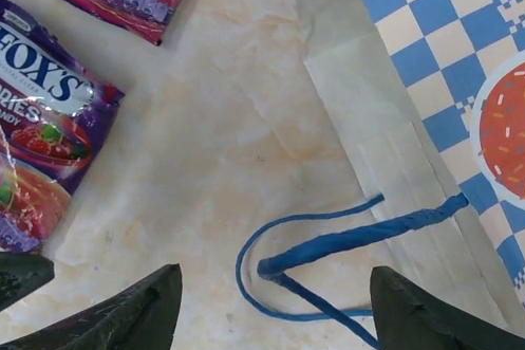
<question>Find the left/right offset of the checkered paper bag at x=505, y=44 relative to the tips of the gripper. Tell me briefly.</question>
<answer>7.3 cm right or so.</answer>
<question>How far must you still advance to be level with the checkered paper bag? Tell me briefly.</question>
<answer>Roughly 4.2 cm ahead of the tips.</answer>
